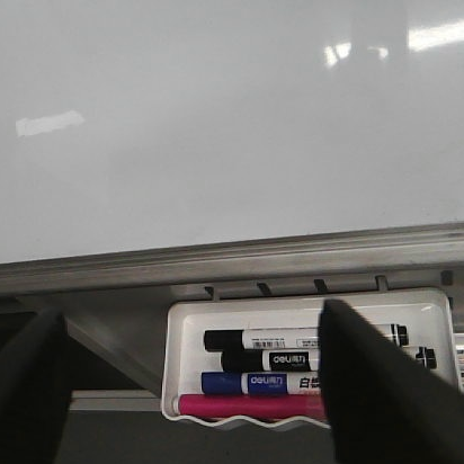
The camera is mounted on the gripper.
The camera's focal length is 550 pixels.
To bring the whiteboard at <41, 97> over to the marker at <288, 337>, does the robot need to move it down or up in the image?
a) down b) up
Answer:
a
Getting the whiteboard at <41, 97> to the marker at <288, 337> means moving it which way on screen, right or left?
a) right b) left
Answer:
a
